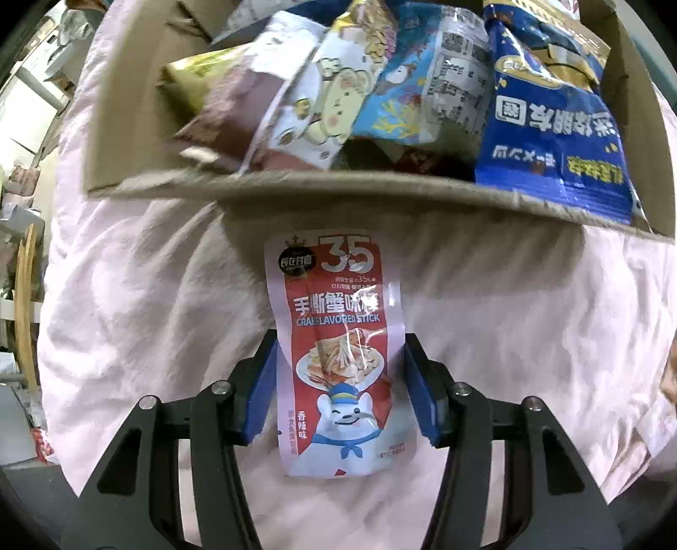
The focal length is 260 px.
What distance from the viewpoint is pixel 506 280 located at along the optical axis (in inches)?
4.88

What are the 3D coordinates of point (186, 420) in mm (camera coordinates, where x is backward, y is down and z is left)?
(-64, 47, 48)

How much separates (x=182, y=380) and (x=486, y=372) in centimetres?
16.0

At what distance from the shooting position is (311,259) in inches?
4.38

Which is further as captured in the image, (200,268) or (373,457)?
(200,268)

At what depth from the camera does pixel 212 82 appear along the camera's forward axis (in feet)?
0.233

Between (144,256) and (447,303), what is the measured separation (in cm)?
16.9

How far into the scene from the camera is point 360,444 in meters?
0.097

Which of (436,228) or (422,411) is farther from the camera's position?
(436,228)

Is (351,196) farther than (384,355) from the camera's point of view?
Yes

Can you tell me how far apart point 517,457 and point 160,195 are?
125 millimetres

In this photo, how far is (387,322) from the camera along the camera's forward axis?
4.29 inches

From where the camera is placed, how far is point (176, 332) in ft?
0.378

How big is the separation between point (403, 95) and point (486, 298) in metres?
0.106

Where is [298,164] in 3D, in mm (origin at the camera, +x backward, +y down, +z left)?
(-84, -38, 14)

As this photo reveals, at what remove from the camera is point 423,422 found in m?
0.074

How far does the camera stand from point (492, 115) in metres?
0.062

